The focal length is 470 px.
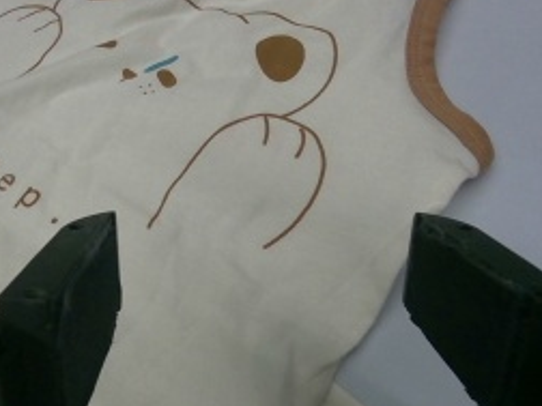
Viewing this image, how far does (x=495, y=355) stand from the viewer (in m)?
0.074

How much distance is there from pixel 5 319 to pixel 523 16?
0.235 meters

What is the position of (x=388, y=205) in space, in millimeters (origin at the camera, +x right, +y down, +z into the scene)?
(40, 1, 168)

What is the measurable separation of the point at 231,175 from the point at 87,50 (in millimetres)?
105

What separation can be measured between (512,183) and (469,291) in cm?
10.7

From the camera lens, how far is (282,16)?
0.225 meters

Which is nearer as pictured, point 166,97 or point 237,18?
point 166,97

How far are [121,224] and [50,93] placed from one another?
0.082 m

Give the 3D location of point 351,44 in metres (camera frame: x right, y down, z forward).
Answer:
(0.035, -0.070, 0.212)

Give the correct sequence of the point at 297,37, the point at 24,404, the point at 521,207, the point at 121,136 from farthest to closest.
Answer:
1. the point at 297,37
2. the point at 121,136
3. the point at 521,207
4. the point at 24,404

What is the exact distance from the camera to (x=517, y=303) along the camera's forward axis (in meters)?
0.070

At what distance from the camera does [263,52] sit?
0.696 ft

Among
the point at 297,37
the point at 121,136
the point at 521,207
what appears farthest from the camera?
the point at 297,37

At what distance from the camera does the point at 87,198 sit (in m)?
0.173

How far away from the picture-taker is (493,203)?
16.8 cm

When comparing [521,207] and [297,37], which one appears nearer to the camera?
[521,207]

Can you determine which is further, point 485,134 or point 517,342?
point 485,134

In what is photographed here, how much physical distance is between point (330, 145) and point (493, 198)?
5.9cm

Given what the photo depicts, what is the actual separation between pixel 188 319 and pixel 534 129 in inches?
5.68

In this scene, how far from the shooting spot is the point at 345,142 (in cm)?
18.3

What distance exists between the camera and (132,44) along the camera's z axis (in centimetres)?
21.9

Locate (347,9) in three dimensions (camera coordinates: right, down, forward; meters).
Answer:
(0.035, -0.090, 0.225)

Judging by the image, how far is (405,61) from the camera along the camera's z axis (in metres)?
0.206
